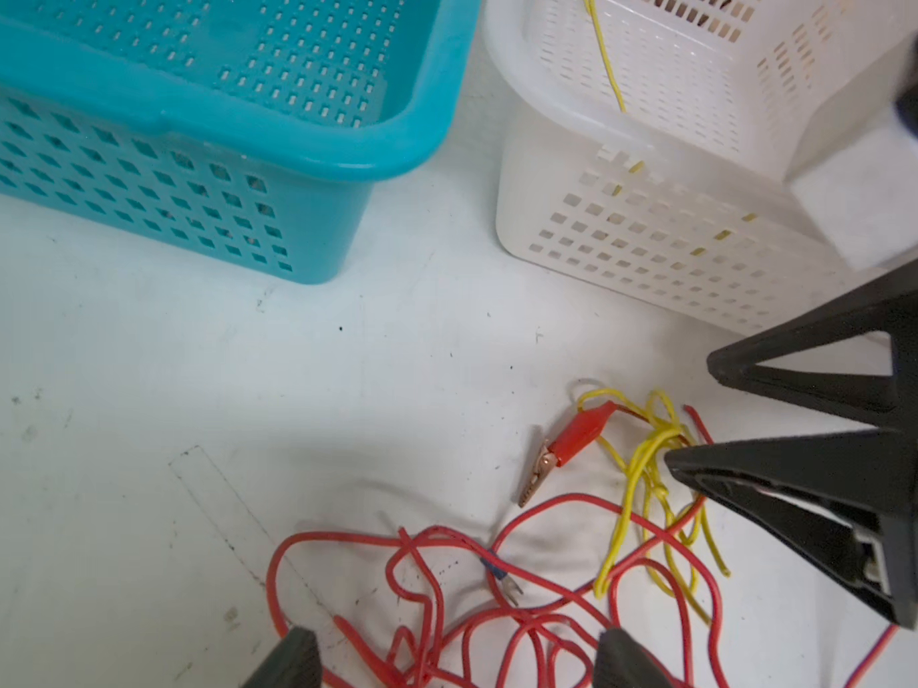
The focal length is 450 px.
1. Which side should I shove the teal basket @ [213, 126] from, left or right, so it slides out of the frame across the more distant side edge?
left
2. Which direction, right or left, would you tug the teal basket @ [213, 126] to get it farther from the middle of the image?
left
